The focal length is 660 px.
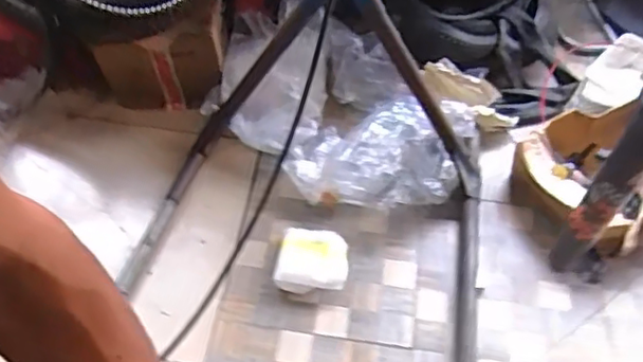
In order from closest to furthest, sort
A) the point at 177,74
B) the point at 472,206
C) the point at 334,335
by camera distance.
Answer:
the point at 334,335 → the point at 472,206 → the point at 177,74

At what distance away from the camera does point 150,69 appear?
5.295ft

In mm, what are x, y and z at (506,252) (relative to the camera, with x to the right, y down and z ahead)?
(414, 160, 1488)

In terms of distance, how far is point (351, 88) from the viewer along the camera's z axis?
1.709m

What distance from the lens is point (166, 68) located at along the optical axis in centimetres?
161.8

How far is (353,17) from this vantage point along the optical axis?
1.642m

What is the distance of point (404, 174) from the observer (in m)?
1.496

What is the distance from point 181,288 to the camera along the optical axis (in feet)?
4.572

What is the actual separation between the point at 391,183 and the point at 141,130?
64.9 cm

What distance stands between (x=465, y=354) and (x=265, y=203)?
551 millimetres

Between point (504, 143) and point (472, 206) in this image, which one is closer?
point (472, 206)

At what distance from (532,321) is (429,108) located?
1.617 ft

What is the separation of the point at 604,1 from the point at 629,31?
0.861 feet

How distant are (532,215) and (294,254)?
55.8cm

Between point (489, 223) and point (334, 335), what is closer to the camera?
point (334, 335)

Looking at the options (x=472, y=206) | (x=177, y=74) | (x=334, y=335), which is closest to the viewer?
(x=334, y=335)

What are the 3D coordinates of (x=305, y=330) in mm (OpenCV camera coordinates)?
(-33, 304, 1361)

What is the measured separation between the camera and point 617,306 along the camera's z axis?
1.406 meters

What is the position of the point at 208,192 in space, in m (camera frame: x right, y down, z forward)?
(-0.264, 0.026, 1.557)

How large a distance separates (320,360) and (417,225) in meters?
0.392

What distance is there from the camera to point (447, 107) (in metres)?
1.476

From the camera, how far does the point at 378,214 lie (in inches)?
59.12
